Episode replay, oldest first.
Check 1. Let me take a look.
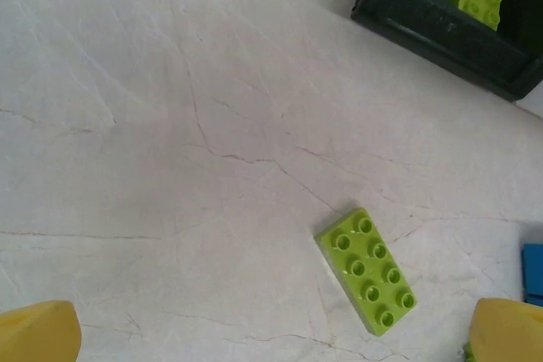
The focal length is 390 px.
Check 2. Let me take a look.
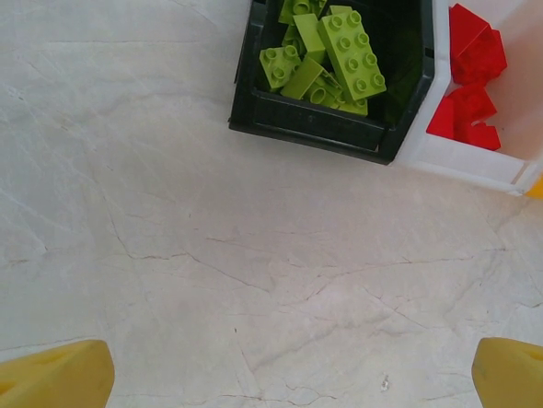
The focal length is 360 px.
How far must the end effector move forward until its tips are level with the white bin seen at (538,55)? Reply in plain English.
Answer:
0.249 m forward.
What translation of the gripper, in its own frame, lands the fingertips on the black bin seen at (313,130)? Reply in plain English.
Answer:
0.016 m to the right, 0.021 m up and 0.179 m forward.
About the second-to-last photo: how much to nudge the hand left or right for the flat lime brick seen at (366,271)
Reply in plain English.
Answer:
Looks like 0.051 m to the right.
